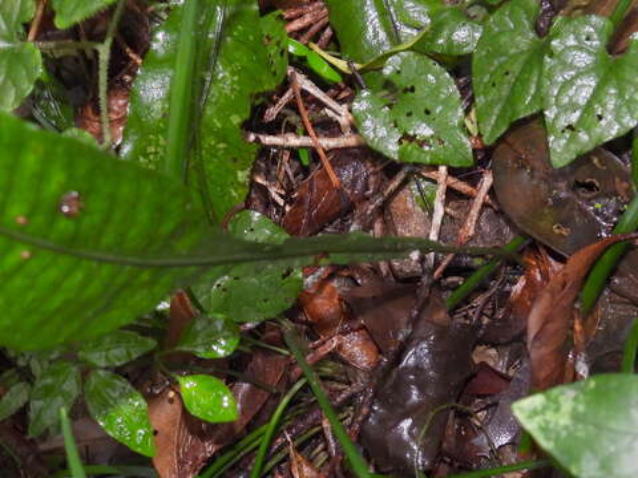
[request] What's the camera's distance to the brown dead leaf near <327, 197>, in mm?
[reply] ~555 mm
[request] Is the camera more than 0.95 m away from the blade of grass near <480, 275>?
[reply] no
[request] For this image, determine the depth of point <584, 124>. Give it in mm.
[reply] ~493 mm
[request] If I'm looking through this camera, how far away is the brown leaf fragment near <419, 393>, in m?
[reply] ~0.52 m
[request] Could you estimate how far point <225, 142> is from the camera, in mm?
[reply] ~537 mm
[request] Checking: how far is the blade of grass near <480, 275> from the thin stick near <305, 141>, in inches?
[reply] ~4 in
